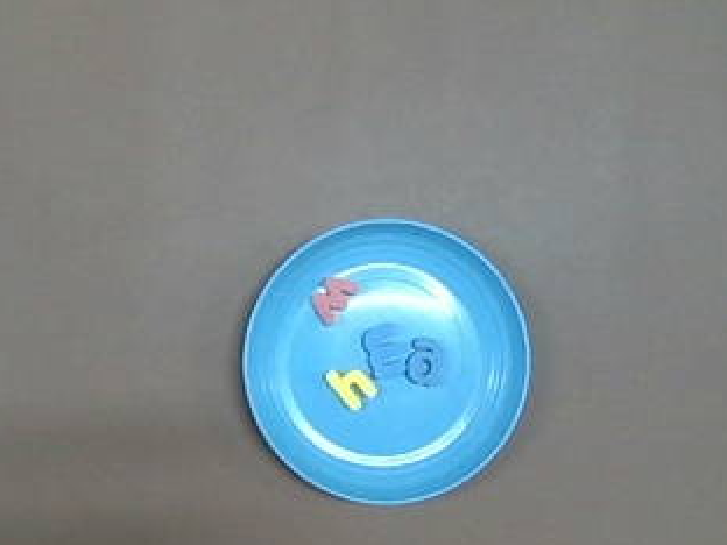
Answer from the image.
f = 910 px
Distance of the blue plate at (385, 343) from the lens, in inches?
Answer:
25.2
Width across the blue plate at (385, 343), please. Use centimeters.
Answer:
19.8
